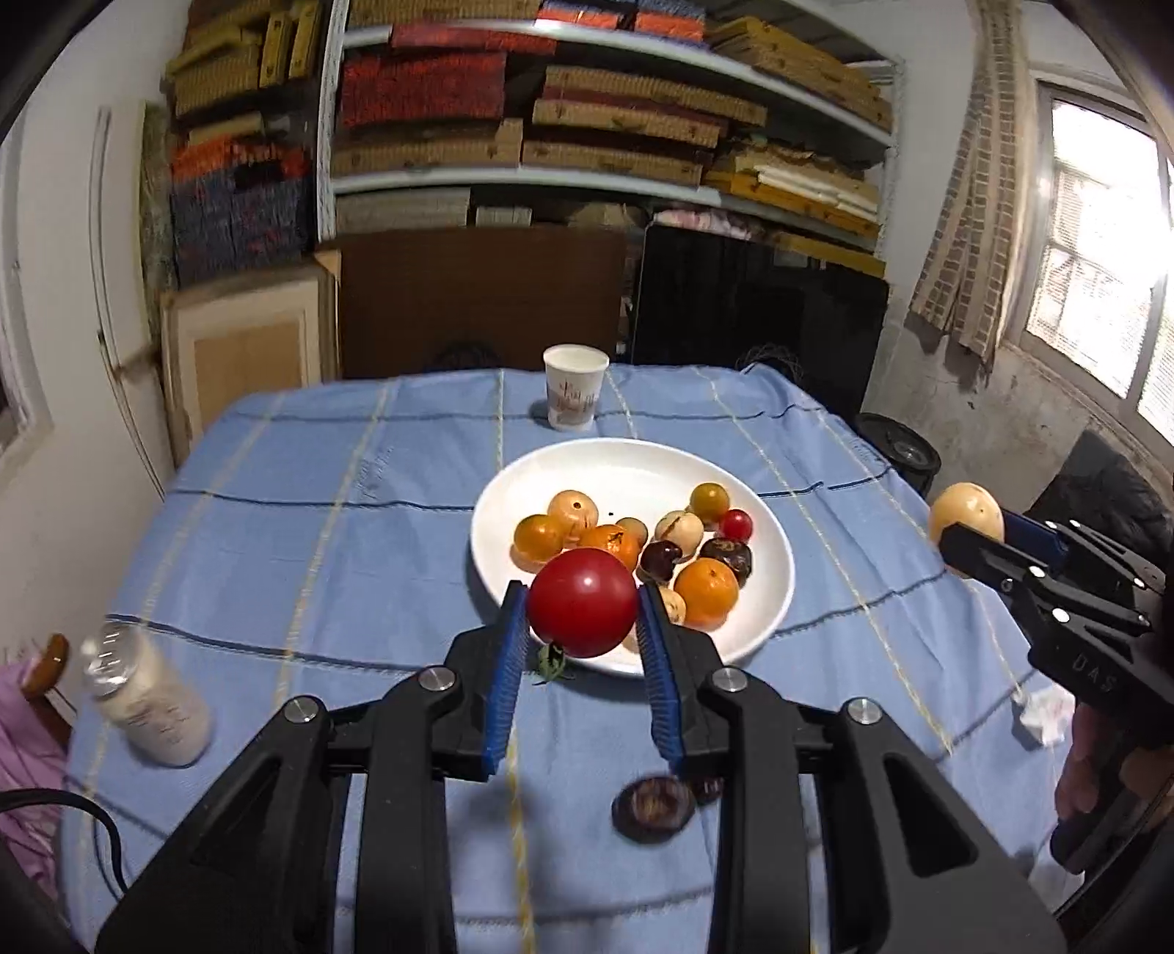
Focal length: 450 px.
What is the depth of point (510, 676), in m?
0.09
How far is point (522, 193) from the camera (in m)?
1.12
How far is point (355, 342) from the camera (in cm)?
112.9
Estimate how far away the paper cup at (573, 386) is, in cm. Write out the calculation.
True size: about 6.1 cm
Endpoints: (546, 389), (601, 384)
Size in pixels = sqrt((601 - 546)^2 + (389 - 384)^2) = 55 px
Distance = focal length * true size / size in pixels = 450 * 6.1 / 55 = 49.9 cm
